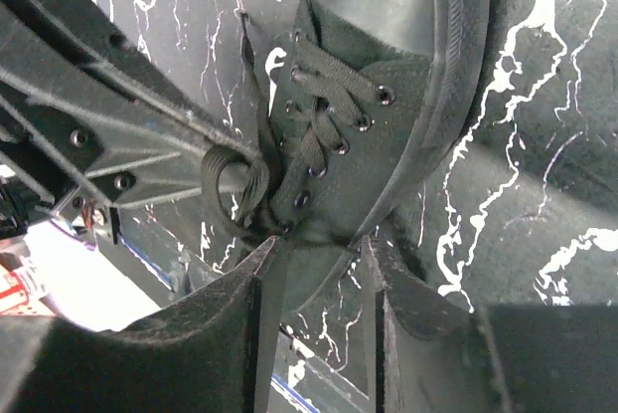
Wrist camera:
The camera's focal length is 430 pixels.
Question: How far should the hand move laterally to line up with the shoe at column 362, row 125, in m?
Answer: Maybe 0.017 m to the right.

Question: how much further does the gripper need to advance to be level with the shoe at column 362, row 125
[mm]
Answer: 61 mm ahead.

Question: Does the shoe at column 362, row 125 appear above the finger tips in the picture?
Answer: Yes.

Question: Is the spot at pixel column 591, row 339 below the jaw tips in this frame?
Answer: Yes.

